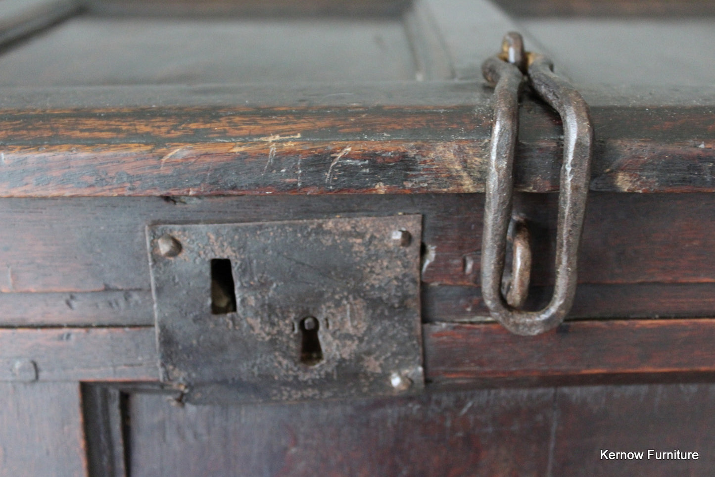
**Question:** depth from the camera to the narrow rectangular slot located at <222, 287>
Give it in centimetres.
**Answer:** 38

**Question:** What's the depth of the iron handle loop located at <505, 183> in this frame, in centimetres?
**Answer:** 33

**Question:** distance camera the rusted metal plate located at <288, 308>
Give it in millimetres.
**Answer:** 378

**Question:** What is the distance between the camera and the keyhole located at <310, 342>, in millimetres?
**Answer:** 396

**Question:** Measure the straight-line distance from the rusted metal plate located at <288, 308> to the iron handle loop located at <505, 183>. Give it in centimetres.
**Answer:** 11

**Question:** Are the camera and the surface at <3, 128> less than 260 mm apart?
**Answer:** No.

